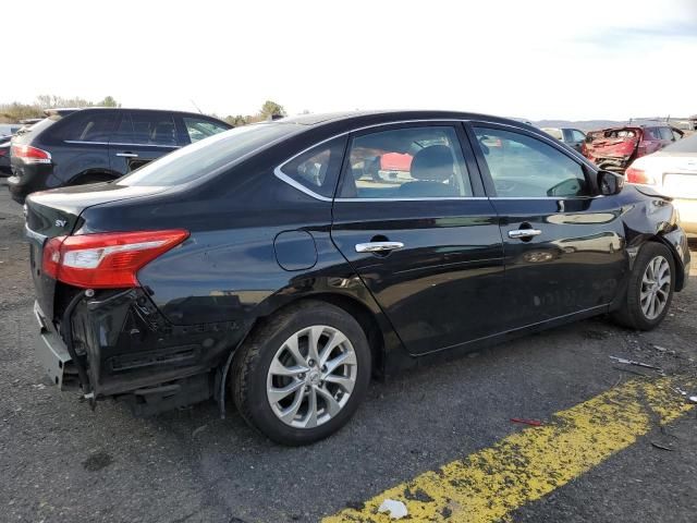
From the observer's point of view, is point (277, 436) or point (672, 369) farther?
point (672, 369)

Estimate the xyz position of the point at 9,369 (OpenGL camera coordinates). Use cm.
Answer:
(-208, -66, -351)

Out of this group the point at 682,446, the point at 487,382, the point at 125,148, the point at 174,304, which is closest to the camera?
the point at 174,304

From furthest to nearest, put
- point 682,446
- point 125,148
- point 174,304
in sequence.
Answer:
point 125,148 > point 682,446 > point 174,304

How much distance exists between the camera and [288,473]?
8.39 feet

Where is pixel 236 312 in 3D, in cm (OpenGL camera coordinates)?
(-48, -22, -244)

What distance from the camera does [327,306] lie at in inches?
107

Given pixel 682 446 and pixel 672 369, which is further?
pixel 672 369

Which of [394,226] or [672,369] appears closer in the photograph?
[394,226]

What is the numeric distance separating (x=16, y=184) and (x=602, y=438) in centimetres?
700

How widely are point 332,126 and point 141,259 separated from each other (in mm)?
1201

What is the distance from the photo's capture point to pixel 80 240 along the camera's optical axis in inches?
90.2

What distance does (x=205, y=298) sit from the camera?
2.37 m

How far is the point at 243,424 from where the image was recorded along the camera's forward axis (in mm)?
2961

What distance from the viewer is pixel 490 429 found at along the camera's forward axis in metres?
2.95

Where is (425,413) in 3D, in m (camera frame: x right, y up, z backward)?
(0.42, -0.82, -3.10)

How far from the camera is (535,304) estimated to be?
3.53m

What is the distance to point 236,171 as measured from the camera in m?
2.60

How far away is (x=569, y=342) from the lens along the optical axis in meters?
4.15

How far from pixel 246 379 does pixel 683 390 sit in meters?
2.63

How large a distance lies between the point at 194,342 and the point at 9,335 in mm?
2448

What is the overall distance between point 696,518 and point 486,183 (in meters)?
1.90

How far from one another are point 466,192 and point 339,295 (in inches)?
40.2
